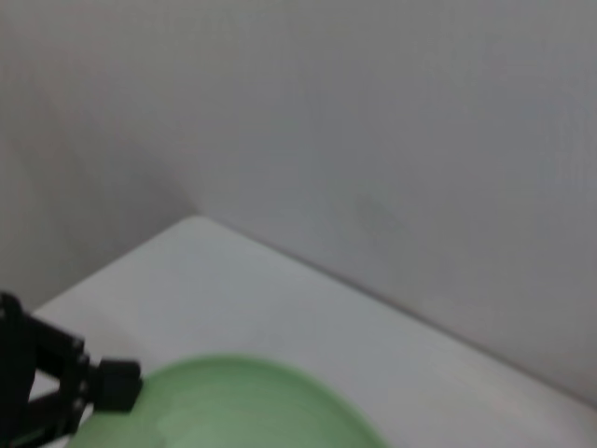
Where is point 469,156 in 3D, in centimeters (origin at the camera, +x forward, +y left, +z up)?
(40.6, -11.8, 4.9)

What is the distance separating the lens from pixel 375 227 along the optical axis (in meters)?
0.524

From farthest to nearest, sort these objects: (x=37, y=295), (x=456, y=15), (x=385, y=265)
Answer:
(x=37, y=295)
(x=385, y=265)
(x=456, y=15)

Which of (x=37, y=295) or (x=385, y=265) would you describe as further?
(x=37, y=295)

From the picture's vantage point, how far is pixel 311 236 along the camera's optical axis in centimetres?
60.7

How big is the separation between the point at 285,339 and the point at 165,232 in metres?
0.273

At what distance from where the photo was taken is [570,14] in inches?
12.04

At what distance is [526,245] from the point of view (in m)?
0.421

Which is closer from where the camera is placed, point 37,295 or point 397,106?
point 397,106

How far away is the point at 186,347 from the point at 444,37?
387mm

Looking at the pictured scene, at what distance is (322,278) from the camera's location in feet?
2.067

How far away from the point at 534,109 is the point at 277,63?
216 mm

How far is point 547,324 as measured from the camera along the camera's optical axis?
455 millimetres

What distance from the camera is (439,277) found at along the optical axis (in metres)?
0.507

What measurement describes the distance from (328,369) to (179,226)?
32.9cm

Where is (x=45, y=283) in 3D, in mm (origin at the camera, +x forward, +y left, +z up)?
(1106, 504, -112)

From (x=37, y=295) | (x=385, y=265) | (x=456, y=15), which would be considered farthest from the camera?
(x=37, y=295)

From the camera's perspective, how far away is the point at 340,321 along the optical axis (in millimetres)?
573

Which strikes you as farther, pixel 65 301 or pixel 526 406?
pixel 65 301

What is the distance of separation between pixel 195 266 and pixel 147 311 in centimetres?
8.1

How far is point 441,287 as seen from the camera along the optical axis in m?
0.514

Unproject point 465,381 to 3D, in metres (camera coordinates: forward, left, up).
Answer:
(0.497, -0.141, -0.136)

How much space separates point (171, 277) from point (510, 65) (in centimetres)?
46.3
